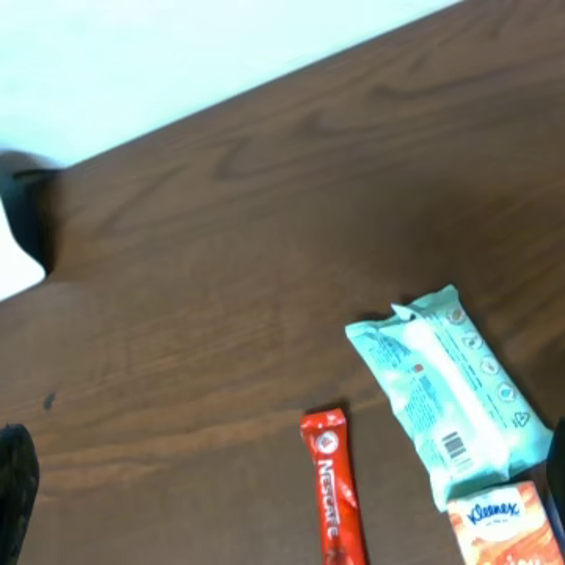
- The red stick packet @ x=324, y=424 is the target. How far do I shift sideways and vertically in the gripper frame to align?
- Right 2.8 cm and down 17.4 cm
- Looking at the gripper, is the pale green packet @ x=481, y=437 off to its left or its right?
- Right
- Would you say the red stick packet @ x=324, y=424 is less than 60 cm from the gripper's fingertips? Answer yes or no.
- Yes
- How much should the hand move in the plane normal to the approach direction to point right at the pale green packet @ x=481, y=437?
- Right 12.4 cm and down 15.1 cm
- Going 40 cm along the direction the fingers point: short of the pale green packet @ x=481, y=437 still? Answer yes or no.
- No
